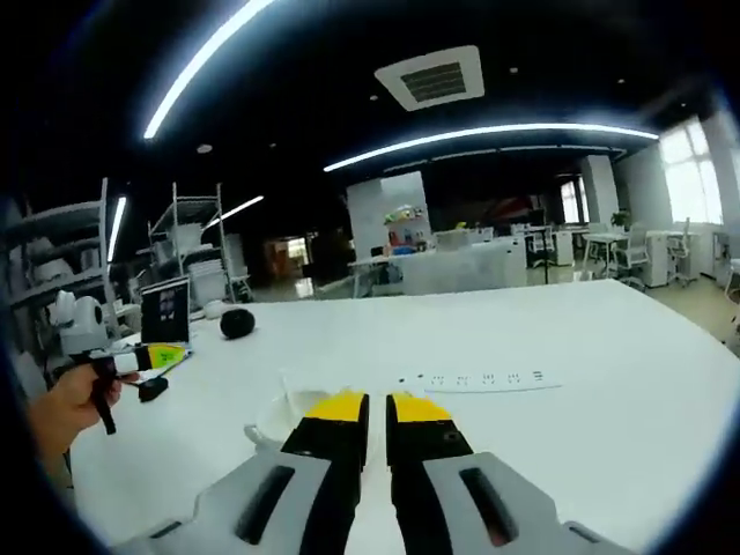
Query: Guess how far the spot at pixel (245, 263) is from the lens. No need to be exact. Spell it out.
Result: Seventeen feet
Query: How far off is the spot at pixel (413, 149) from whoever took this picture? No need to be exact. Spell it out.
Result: Thirteen feet
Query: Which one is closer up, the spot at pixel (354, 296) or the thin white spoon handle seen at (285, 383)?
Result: The thin white spoon handle seen at (285, 383)
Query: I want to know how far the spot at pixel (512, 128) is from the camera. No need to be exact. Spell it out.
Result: Nine feet
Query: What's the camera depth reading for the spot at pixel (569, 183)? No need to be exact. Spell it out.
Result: Thirteen feet
